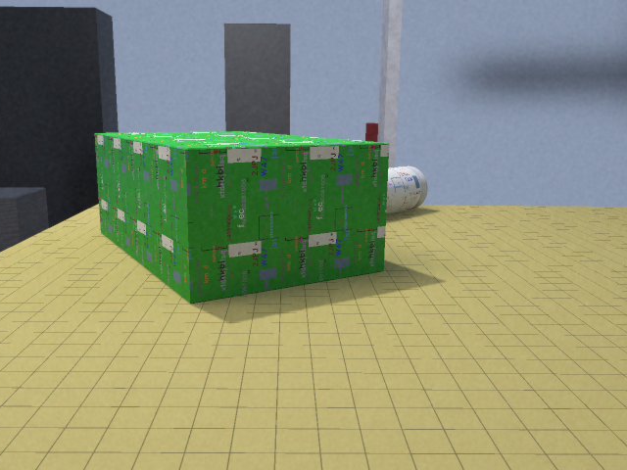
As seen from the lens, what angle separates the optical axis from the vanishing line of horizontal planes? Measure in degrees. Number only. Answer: 12
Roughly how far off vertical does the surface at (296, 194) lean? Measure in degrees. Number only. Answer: 0
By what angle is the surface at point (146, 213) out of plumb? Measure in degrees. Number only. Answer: 0
